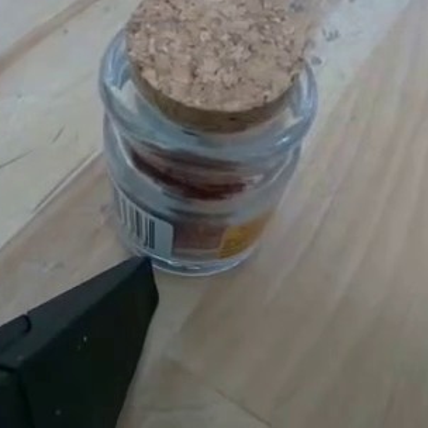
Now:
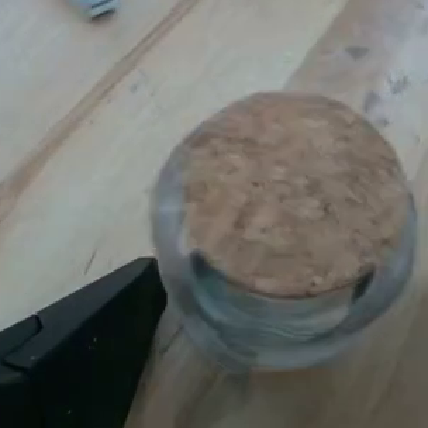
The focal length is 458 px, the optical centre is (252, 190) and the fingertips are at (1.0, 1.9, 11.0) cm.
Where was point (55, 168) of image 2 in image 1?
[32, 59]
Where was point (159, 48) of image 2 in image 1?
out of view
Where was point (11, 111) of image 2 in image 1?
out of view
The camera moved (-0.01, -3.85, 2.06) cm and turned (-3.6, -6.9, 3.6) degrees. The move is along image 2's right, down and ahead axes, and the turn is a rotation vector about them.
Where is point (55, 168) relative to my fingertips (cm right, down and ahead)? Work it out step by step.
Same point in image 1: (32, 59)
Lens distortion: small
With the camera's turn undone = (32, 59) rotated by (3.6, 6.9, -3.6) degrees = (85, 47)
Disparity in y = 47 − 168 = -121 px
Pixels from centre = 47 − 190 = -143 px
Depth = (focal length × move down − pixels from centre × move ahead) / disparity = (458 × (-3.85) − (-143) × 2.06) / (-121) = (-1763.3 − (-294.58)) / (-121) = -1468.72 / (-121) = 12.1 cm
Right of the camera = (x − centre x) × depth / focal length = (55 − 252) × 12.1 / 458 = -5.2 cm
Down from the camera = (y − centre y) × depth / focal length = (168 − 190) × 12.1 / 458 = -0.6 cm
From the fingertips = (right, down, depth) − fingertips = (-5.2, -0.6, 12.1) − (1.0, 1.9, 11.0) = (-6.2, -2.5, 1.1) cm
If I closed now, would that point be between the fingertips? no
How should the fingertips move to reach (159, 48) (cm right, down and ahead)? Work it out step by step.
Same point in image 1: out of view, so can't triangulate
Depth ≈ 14.4 cm
Right of the camera = (x − centre x) × depth / focal length = (159 − 252) × 14.4 / 458 = -2.9 cm
Down from the camera = (y − centre y) × depth / focal length = (48 − 190) × 14.4 / 458 = -4.5 cm
From the fingertips = (right, down, depth) − fingertips = (-2.9, -4.5, 14.4) − (1.0, 1.9, 11.0) = (-3.9, -6.4, 3.4) cm
If I closed now, would that point be between the fingertips? no
